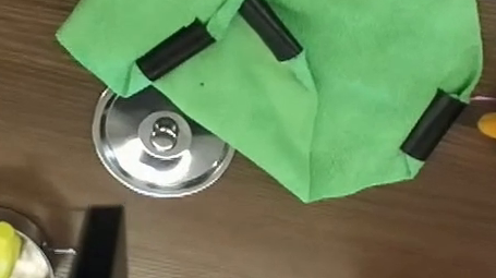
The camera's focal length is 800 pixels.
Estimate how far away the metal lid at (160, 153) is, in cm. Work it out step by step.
Actual size ≈ 9.2 cm
Edges: (97, 104), (205, 187)
Size in the image = √((205 - 97)² + (187 - 104)²) = 136 px
Depth = focal length · actual size / size in the image = 800 · 9.2 / 136 = 54.1 cm
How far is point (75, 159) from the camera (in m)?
0.55
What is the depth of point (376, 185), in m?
0.54
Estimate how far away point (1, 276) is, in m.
0.57
